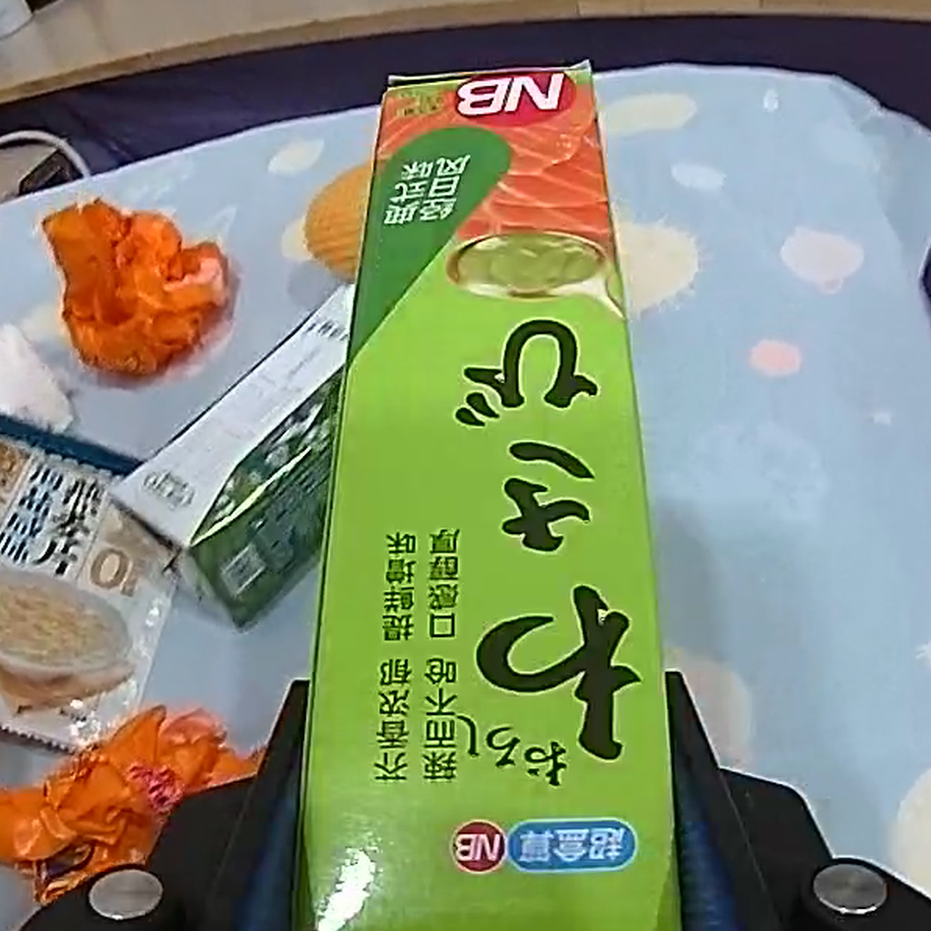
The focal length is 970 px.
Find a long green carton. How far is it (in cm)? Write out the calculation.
Pixel: (492, 517)
Endpoints: (327, 524), (647, 507)
Apparent size = √((647 - 327)² + (524 - 507)²) = 320 px
Real size ≈ 3.8 cm
Distance = focal length × real size / apparent size = 970 × 3.8 / 320 = 11.5 cm
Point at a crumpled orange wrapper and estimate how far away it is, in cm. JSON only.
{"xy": [110, 806], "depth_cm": 23.2}
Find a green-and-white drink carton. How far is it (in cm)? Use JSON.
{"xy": [250, 502], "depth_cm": 28.4}
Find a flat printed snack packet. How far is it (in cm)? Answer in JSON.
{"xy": [32, 588], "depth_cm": 29.5}
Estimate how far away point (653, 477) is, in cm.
31.0
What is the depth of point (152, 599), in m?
0.316
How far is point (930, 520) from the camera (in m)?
0.279
